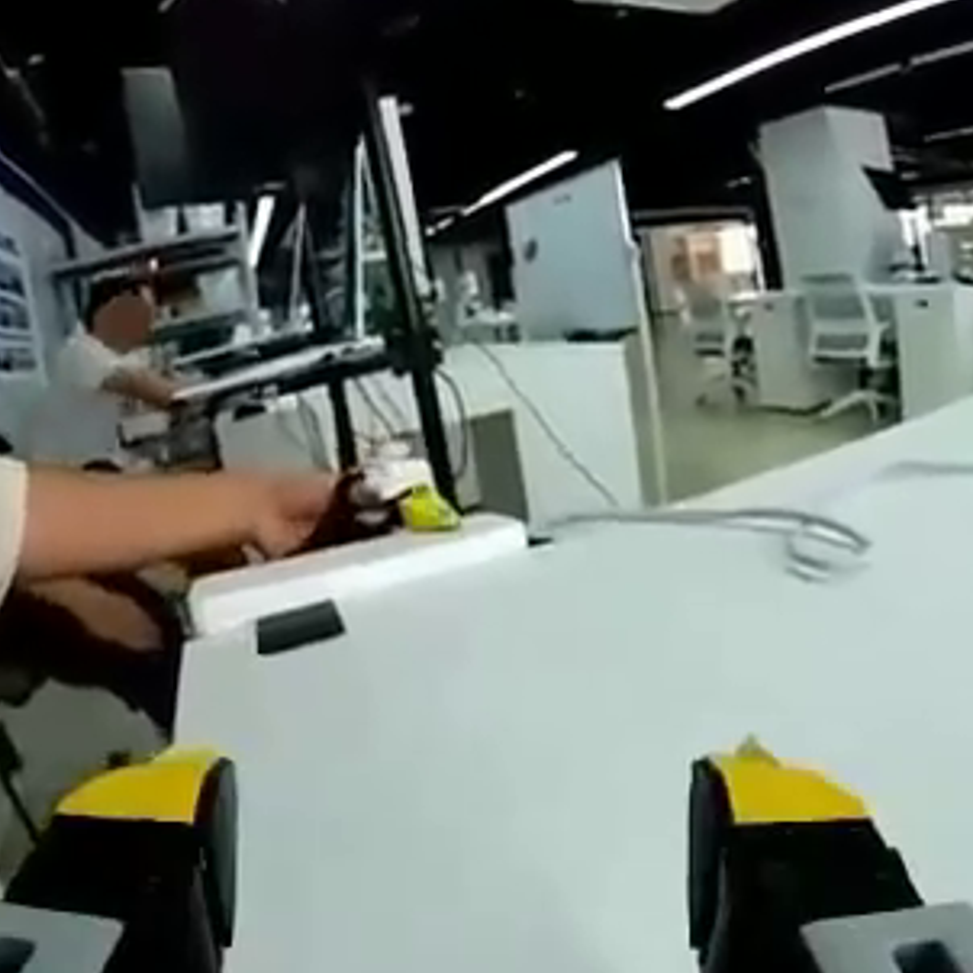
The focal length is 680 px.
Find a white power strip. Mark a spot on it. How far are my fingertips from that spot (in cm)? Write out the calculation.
Where the fingertips would meet: pixel (517, 735), depth ≈ 12.8 cm
White power strip: pixel (230, 600), depth ≈ 39.9 cm
Forward = object depth − fingertip depth = 39.9 − 12.8 = 27.1 cm
Right of the fingertips ≈ -15.4 cm
Down from the fingertips ≈ 3.3 cm
Distance = √(forward² + right² + down²) = √(27.1² + (-15.4)² + 3.3²) = 31.3 cm
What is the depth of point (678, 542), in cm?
40.6
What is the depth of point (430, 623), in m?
0.356
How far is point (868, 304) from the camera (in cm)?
311.4
